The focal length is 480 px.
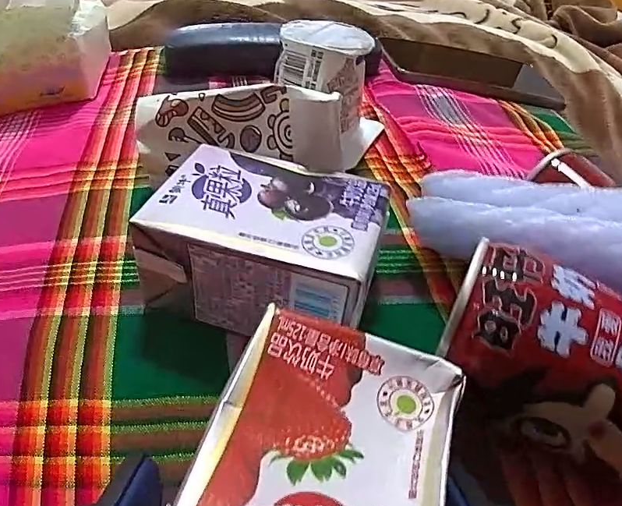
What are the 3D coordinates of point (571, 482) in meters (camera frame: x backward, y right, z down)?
(-0.118, 0.081, 0.066)

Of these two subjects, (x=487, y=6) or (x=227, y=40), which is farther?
(x=487, y=6)

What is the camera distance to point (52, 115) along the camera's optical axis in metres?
0.254

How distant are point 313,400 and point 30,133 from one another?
0.783 feet

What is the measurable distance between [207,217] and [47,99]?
0.659 feet

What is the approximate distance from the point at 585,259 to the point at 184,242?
0.112 m

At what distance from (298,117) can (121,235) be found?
0.081 metres

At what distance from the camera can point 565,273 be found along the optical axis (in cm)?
11.2

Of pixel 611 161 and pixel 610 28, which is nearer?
pixel 611 161

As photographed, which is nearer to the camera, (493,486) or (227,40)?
(493,486)

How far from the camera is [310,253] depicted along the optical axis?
12.6cm

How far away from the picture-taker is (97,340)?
0.141 meters

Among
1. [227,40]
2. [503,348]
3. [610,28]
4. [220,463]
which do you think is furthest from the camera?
[610,28]

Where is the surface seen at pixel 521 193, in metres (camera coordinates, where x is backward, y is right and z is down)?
(-0.136, 0.064, -0.020)

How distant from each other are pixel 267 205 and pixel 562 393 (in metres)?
0.096

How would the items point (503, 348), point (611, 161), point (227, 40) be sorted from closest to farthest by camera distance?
point (503, 348) → point (227, 40) → point (611, 161)

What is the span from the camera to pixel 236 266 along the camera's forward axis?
0.425 feet

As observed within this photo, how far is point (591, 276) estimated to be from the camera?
11.5 cm

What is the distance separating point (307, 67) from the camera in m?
0.203

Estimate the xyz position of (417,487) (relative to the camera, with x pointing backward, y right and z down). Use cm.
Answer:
(-8.2, 2.1, 4.4)

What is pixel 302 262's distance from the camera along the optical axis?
123mm

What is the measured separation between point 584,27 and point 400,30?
68.2 cm

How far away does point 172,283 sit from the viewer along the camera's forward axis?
0.465 ft
